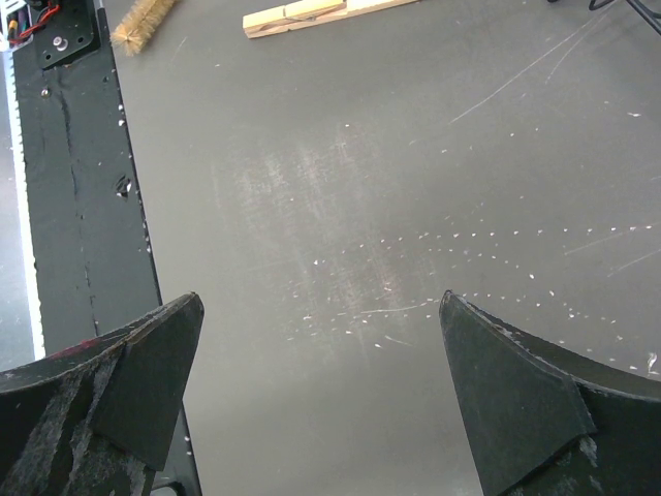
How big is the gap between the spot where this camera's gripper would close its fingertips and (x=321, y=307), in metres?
0.149

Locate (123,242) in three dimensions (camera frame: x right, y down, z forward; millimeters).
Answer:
(-179, -8, 349)

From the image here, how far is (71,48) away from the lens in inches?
15.96

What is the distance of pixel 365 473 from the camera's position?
0.872 ft

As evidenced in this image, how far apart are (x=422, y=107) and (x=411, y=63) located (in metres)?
0.041

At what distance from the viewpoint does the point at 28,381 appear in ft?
0.241

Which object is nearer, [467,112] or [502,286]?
[502,286]

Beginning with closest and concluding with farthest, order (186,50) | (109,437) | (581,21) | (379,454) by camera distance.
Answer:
(109,437) < (379,454) < (581,21) < (186,50)

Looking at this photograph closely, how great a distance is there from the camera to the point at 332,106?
32.7 cm

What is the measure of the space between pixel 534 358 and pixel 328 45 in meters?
0.322

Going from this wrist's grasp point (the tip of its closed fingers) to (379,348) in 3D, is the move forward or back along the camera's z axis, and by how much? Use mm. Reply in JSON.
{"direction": "forward", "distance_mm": 131}

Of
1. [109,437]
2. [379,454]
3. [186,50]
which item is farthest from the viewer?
[186,50]

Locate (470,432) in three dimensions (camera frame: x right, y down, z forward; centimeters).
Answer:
(4.2, 5.4, 12.1)

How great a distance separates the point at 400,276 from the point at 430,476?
130 mm

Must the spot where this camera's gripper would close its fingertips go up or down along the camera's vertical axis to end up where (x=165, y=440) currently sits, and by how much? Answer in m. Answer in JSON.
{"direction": "down", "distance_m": 0.035}

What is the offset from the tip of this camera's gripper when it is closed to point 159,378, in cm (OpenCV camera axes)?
(-4.4, 1.6, -3.6)

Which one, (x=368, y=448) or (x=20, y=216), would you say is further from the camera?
(x=20, y=216)

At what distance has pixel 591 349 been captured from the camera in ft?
0.812

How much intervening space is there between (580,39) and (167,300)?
36.9 cm

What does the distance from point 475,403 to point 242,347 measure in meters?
0.219

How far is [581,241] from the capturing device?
26.1 centimetres

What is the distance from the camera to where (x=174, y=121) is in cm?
36.4

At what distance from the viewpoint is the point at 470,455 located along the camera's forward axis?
0.829 ft

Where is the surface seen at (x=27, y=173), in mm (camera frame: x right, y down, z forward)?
(-295, -76, 390)

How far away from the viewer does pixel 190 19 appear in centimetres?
38.5

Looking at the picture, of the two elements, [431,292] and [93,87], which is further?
[93,87]

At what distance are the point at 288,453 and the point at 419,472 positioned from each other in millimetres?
90
